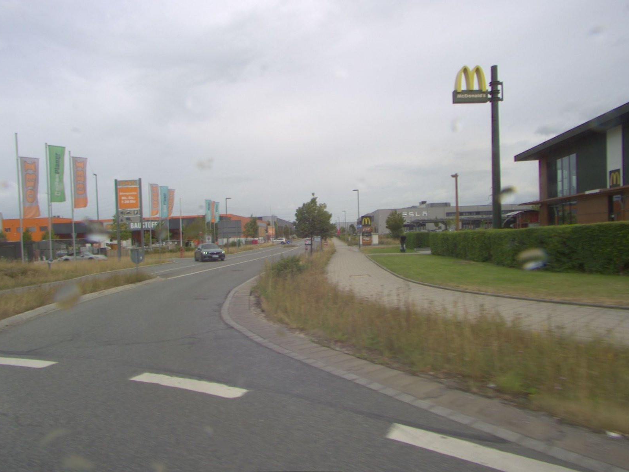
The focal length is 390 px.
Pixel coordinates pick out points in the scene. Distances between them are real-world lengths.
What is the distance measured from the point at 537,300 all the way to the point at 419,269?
8.28 metres

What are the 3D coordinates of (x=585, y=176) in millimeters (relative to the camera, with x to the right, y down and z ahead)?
(23455, -4967, 34656)

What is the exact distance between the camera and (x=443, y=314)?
6556mm

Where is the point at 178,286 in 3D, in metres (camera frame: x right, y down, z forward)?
(-5.26, 1.89, 14.62)

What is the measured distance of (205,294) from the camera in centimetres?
1227

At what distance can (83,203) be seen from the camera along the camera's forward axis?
3374 cm

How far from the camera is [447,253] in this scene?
25.3 metres

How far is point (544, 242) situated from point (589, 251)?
1.41 meters

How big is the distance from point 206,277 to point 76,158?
23527 millimetres

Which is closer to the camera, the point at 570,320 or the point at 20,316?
the point at 570,320

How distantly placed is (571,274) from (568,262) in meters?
0.78

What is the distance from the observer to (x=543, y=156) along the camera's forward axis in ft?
137

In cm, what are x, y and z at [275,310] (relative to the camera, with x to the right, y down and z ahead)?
(-95, 174, 929)

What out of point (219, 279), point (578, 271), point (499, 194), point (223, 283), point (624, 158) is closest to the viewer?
point (578, 271)

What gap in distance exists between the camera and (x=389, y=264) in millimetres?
20084

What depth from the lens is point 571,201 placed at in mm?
37121

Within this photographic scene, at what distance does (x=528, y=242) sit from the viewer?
14.2m

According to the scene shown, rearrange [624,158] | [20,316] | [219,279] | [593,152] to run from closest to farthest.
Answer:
[20,316] → [219,279] → [624,158] → [593,152]

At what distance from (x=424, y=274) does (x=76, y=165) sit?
32302 millimetres

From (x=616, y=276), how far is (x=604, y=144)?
26.2 m

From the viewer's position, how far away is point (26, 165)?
27476 millimetres

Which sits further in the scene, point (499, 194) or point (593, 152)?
point (499, 194)

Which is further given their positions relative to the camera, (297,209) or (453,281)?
(297,209)
